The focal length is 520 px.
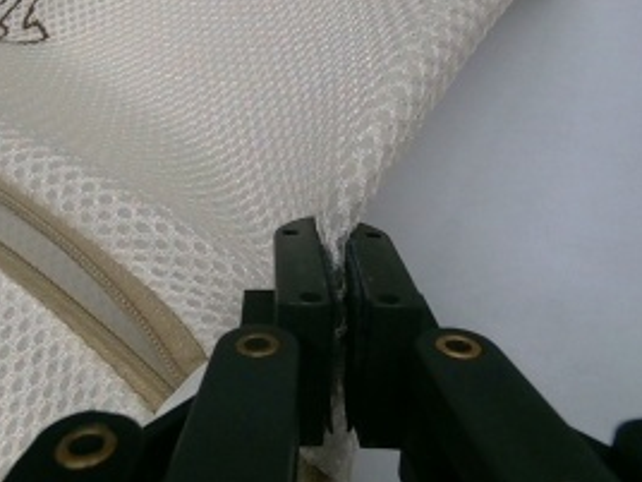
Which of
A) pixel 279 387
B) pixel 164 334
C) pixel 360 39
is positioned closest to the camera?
pixel 279 387

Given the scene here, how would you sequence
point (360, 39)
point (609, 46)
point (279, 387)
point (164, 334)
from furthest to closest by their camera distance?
point (609, 46), point (360, 39), point (164, 334), point (279, 387)

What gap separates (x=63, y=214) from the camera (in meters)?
0.105

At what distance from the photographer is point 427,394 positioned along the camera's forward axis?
0.219 feet

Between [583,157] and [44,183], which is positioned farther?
[583,157]

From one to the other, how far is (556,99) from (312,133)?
94mm

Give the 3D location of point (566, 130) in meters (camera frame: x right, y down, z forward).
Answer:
(0.080, -0.036, 0.178)

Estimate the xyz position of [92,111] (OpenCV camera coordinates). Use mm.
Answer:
(-72, -41, 158)

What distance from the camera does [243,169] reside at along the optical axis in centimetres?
14.3

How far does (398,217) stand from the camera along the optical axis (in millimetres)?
161

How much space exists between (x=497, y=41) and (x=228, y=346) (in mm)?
173

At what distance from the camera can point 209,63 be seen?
0.172 m

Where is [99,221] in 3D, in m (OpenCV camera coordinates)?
(-0.045, -0.004, 0.102)

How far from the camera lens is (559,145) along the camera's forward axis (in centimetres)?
17.5

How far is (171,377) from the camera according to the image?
0.092 meters

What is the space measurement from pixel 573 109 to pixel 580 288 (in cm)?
6.7

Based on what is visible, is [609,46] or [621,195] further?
[609,46]

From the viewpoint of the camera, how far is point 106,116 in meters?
0.159

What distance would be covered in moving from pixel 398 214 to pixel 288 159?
4.1cm

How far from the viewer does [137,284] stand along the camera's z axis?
0.316 feet

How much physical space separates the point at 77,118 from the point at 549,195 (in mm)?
146

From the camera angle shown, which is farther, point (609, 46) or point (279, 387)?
point (609, 46)
